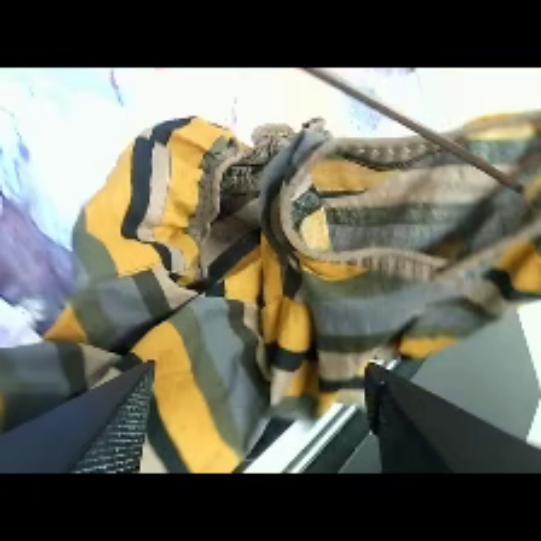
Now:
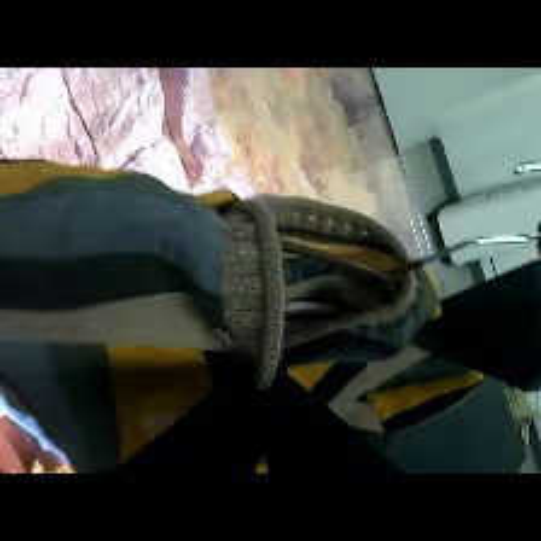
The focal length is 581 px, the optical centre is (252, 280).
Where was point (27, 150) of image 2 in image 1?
out of view
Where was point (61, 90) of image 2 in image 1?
out of view
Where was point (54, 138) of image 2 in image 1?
out of view
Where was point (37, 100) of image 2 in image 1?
out of view
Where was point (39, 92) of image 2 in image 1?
out of view
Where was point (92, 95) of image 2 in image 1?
out of view
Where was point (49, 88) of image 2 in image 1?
out of view
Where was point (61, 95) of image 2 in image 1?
out of view
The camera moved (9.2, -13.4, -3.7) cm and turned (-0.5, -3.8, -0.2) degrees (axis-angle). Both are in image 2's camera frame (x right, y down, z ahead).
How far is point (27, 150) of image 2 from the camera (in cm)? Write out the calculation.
Match in image 1: out of view, so can't triangulate
Estimated depth ≈ 47.3 cm
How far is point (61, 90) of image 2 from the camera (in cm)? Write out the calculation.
Match in image 1: out of view, so can't triangulate
Estimated depth ≈ 51.0 cm
